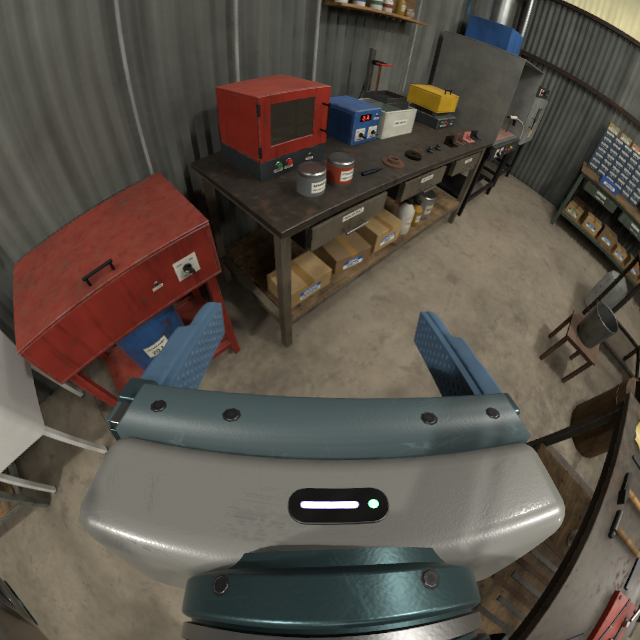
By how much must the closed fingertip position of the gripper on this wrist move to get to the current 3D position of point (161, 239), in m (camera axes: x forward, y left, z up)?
(0.637, 0.491, 0.250)

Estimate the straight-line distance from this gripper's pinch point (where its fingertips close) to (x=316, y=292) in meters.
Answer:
1.42

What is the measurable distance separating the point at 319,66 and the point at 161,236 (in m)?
1.33

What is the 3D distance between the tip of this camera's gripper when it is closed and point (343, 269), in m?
1.52

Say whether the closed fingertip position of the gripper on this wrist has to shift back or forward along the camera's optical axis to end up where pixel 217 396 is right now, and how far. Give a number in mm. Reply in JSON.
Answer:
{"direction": "back", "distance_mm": 90}

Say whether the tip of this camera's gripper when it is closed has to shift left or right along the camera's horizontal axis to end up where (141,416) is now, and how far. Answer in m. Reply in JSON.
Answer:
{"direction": "left", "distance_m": 0.047}

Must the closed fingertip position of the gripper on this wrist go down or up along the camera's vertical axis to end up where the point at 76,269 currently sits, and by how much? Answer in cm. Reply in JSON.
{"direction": "up", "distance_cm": 16.5}

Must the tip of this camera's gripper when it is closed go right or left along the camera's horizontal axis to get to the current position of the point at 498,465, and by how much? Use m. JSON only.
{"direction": "right", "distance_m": 0.041}

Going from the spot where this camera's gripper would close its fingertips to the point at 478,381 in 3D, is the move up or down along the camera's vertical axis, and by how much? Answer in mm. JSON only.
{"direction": "down", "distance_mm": 23}

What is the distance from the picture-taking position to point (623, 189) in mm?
1963

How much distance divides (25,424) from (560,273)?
13.235 ft

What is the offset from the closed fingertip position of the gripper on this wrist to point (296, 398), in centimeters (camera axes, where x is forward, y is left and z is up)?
(-8.8, 0.7, -1.9)

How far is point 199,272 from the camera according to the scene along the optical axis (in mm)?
979

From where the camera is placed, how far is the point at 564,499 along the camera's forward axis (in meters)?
0.98

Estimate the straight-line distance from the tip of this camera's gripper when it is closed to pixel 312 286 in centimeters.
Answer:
135.1

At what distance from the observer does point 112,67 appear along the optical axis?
61.3 centimetres

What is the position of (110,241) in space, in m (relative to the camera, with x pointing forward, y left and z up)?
(0.792, 0.701, 0.263)

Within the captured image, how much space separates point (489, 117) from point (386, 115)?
1202 millimetres

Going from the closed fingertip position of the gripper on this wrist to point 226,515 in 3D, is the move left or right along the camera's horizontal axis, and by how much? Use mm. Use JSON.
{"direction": "left", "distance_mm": 18}

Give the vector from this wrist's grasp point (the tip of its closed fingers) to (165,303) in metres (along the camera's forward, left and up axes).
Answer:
(0.784, 0.548, 0.060)
